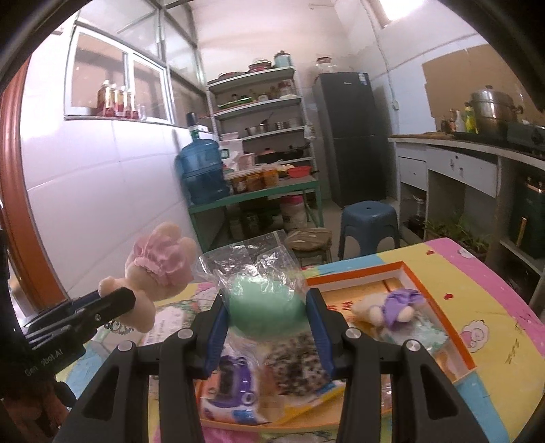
From the lens, the point at (357, 173) is about 79.4 inches away.
From the lens, the bagged mint-green soft ball near (265, 308) is about 4.2 inches away.
From the lens, the point at (163, 162) is about 39.4 inches away.
